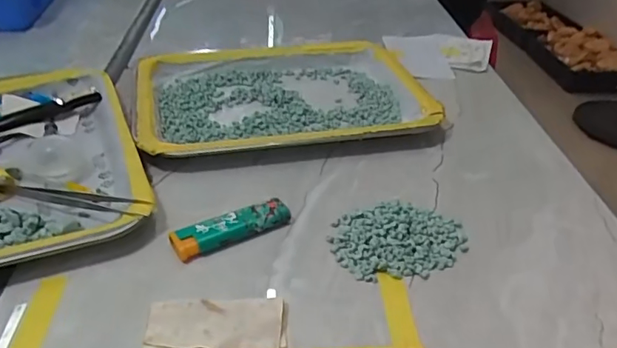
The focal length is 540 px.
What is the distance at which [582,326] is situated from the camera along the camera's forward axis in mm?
309

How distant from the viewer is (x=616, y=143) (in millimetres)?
2517

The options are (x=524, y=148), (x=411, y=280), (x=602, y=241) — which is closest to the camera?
(x=411, y=280)

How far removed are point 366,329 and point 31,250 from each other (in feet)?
0.663

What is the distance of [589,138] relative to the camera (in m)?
2.480

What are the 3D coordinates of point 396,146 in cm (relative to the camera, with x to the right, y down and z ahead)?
(7.5, -2.4, 46.4)

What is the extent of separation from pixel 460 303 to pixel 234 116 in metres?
0.276

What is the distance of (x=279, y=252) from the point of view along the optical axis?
1.159 ft

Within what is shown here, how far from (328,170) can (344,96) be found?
133 millimetres

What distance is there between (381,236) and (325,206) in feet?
0.188

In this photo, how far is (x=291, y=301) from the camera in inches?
12.34

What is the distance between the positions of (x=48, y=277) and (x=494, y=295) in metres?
0.270

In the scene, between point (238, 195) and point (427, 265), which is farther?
point (238, 195)

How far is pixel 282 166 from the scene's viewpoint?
1.445ft

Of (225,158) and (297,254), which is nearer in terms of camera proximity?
(297,254)

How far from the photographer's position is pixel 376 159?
0.453 metres

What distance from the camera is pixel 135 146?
422 millimetres

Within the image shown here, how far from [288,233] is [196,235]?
0.062 metres

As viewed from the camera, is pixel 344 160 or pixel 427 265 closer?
pixel 427 265

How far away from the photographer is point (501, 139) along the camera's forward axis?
0.496m

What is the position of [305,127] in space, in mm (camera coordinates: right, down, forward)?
(-2, -41, 484)

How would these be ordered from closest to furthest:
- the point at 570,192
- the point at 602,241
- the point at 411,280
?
the point at 411,280 < the point at 602,241 < the point at 570,192

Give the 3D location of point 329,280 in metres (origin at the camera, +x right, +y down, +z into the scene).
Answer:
(0.013, 0.066, 0.333)
